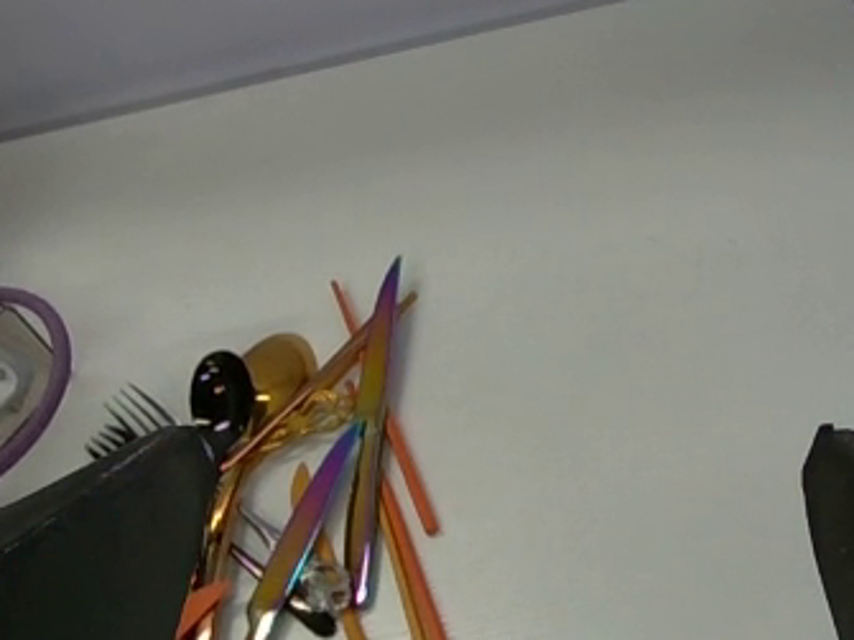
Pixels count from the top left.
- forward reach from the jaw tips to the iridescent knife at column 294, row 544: 167 mm.
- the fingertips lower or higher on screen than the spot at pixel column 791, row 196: Lower.
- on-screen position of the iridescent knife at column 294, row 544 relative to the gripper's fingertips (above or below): Below.
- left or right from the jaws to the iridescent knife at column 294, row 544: Left.
